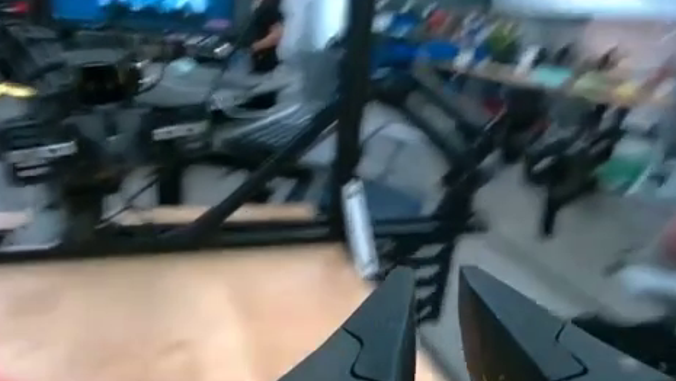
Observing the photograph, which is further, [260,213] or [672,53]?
[672,53]

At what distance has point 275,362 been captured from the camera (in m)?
0.497

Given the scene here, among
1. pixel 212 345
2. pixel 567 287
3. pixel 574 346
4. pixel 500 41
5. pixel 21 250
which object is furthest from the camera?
pixel 500 41

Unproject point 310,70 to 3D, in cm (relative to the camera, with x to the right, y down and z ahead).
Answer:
(-10.7, -48.6, 194.1)

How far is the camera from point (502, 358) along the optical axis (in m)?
0.073

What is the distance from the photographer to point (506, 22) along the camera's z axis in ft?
13.114

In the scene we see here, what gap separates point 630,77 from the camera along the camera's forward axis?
3.641 m

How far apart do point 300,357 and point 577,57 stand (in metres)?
4.129

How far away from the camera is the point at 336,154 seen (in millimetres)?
736

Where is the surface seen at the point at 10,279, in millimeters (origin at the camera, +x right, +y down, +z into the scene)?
(-391, 108, 606)

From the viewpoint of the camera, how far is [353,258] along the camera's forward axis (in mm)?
724

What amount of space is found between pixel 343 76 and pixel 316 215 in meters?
0.274

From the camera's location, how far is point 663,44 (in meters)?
3.495

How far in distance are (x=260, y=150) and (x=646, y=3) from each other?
12.801 ft

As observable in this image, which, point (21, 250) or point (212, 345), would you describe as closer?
point (212, 345)

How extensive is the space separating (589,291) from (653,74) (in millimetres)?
2264

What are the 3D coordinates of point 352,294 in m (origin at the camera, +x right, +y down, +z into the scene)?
(0.021, 0.142, 0.644)

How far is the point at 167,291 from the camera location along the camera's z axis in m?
0.610

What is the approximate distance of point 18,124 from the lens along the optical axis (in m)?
0.460

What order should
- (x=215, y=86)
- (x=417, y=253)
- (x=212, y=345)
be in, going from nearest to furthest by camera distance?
(x=212, y=345), (x=417, y=253), (x=215, y=86)

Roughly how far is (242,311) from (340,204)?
0.249m

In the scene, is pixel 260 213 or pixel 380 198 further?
pixel 380 198

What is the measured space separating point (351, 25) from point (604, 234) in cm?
320.7
